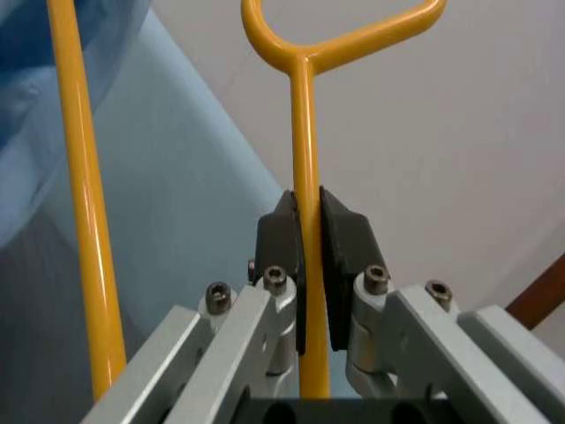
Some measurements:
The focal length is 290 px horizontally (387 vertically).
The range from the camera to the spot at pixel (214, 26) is 68.5 cm.
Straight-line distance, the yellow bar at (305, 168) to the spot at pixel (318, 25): 61.6 cm.
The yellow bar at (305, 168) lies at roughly 13.3 cm from the camera.
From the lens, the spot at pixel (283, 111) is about 69.7 cm away.
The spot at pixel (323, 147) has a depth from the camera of 69.4 cm.
